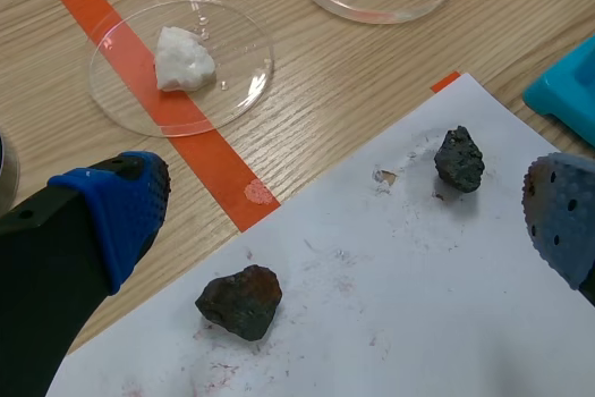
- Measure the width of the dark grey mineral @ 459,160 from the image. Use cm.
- 1.8 centimetres
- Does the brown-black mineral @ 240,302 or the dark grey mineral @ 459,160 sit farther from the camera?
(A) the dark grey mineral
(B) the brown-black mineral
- A
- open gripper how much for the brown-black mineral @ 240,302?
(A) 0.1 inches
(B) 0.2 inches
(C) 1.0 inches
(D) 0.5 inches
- C
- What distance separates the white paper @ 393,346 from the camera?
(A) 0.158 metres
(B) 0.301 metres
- A
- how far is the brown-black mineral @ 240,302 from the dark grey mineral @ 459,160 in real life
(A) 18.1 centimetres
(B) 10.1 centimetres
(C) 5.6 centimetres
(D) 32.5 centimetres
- B
